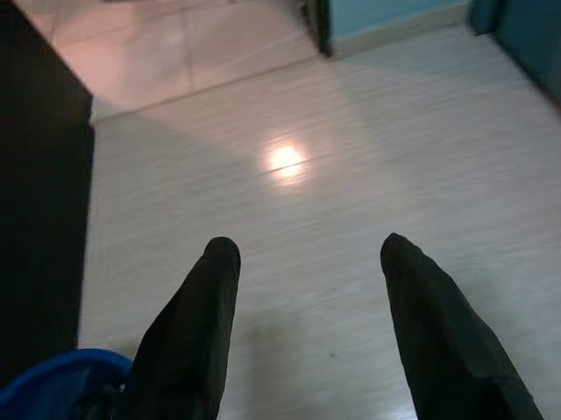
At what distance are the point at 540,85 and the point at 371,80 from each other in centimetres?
42.0

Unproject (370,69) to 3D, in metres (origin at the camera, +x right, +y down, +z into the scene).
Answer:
(0.253, -0.410, 1.038)

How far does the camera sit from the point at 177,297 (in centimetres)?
7.7

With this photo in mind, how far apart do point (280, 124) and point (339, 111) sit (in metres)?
0.165

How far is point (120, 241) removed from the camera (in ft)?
2.955

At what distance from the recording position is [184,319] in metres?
0.067

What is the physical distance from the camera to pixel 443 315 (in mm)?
69

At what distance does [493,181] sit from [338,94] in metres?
0.463

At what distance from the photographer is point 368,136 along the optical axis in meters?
0.922

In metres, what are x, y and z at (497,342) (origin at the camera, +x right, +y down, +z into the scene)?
(0.042, 0.026, 0.069)

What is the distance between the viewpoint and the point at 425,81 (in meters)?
0.974

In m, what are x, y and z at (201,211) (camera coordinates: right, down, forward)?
(-0.207, 0.004, 0.900)

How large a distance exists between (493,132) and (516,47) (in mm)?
246

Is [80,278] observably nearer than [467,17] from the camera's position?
Yes

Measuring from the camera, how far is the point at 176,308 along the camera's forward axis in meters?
0.071

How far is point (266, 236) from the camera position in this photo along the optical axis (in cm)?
83.8

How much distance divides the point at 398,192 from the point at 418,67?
1.361ft

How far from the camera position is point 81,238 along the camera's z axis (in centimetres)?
90.7

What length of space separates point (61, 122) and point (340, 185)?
76.2 cm
